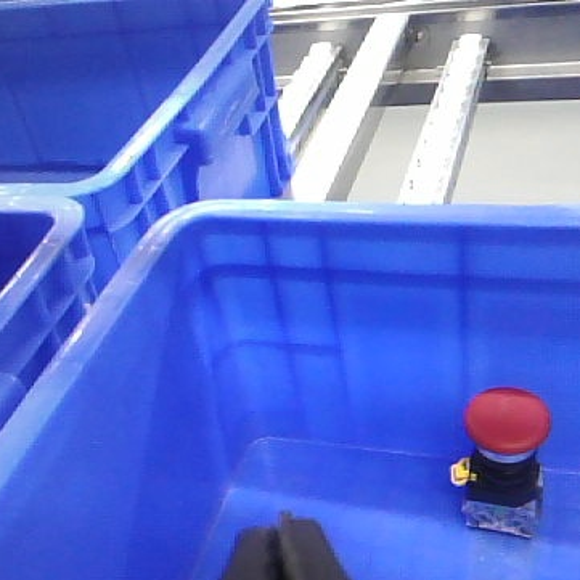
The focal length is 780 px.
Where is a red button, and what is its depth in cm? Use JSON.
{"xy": [506, 418], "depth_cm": 34.6}
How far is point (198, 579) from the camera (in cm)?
39.8
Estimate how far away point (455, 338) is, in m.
0.367
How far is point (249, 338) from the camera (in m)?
0.408
